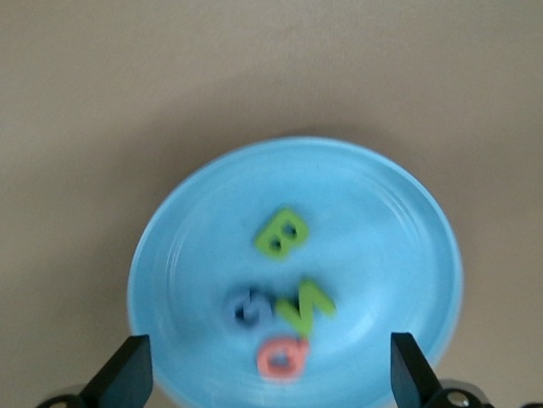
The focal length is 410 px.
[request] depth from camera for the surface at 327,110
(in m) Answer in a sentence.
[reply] In camera coordinates, the surface at 327,110 has a depth of 0.232 m.
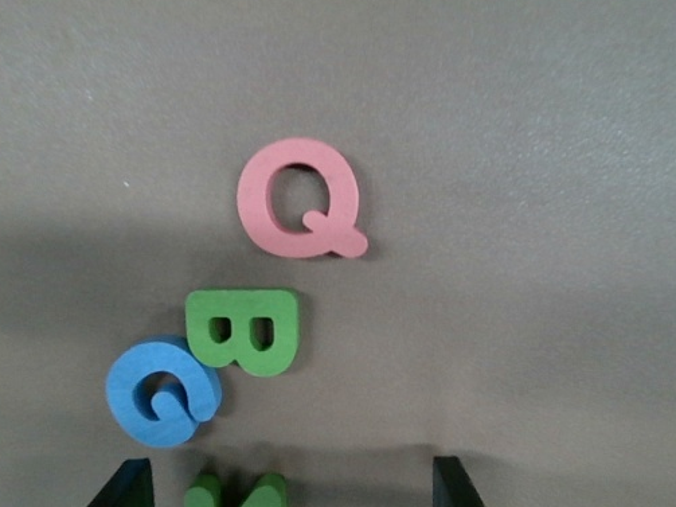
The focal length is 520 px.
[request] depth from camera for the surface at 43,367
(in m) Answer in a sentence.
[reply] In camera coordinates, the surface at 43,367 has a depth of 0.154 m.
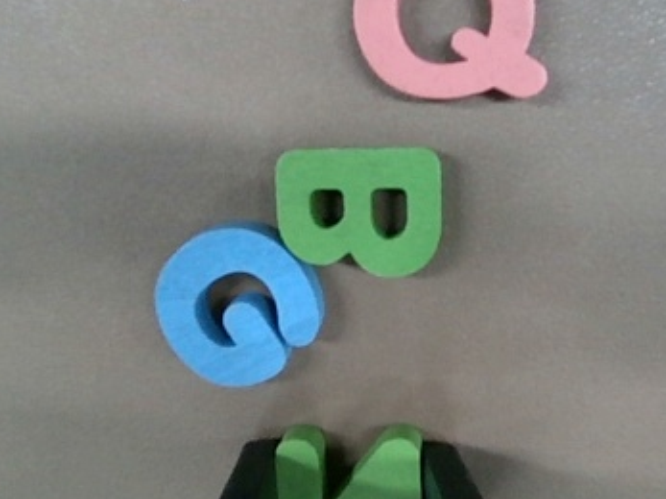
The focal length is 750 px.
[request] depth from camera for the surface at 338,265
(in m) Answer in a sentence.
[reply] In camera coordinates, the surface at 338,265 has a depth of 0.150 m.
